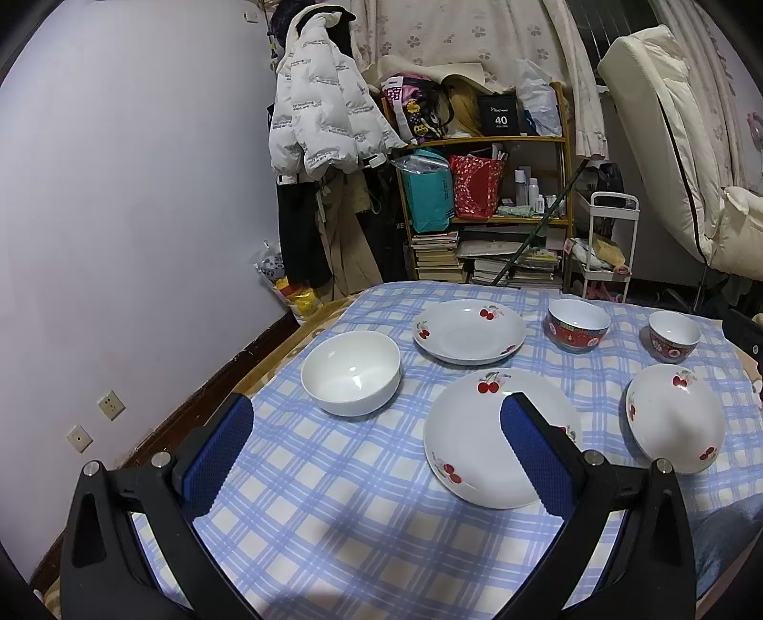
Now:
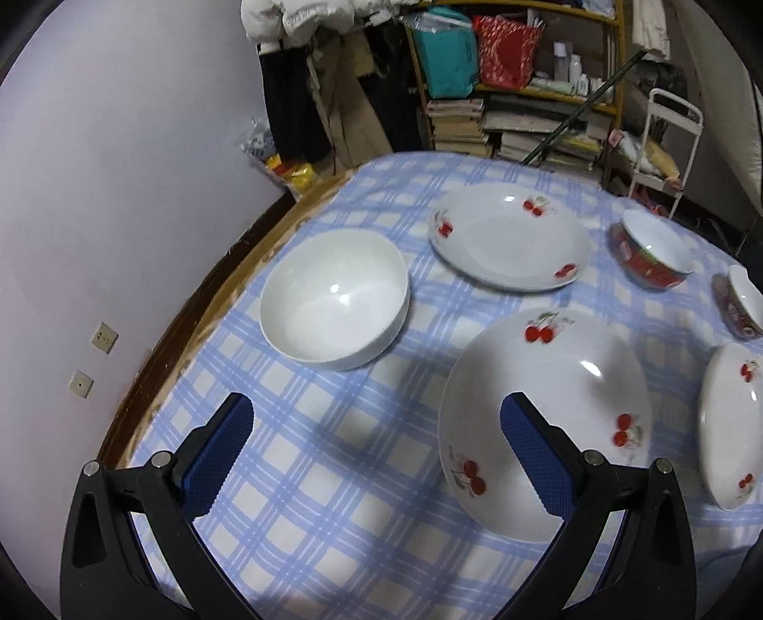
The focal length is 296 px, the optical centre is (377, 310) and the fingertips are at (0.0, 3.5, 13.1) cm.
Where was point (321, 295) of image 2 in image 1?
[340, 375]
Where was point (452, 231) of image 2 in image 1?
[429, 334]
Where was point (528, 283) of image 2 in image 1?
[482, 360]
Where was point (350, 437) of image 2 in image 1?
[363, 459]
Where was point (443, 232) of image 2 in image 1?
[423, 336]
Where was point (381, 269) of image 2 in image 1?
[383, 355]
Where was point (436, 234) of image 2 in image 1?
[418, 336]
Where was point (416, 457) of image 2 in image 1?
[410, 468]
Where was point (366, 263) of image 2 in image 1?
[372, 353]
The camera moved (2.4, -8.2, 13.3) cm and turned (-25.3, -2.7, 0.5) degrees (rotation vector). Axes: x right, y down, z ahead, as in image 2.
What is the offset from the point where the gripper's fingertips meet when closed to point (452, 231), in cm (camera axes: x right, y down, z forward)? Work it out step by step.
Match in image 1: (429, 334)
Lens distortion: too large to triangulate
Depth ~ 32.9 cm
Right of the camera ~ 8.8 cm
Down from the camera ~ -9.3 cm
From the fingertips = (right, down, depth) - fingertips = (8.8, -9.3, 32.9) - (0.0, 3.5, 13.1) = (8.8, -12.8, 19.8) cm
Between the fingers? no
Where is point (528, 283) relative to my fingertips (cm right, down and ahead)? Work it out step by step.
Match in image 1: (482, 360)
Lens distortion: too large to triangulate
Depth ~ 26.3 cm
Right of the camera ~ 14.8 cm
Down from the camera ~ -2.6 cm
From the fingertips = (right, down, depth) - fingertips = (14.8, -2.6, 26.3) - (0.0, 3.5, 13.1) = (14.8, -6.1, 13.2) cm
Between the fingers? no
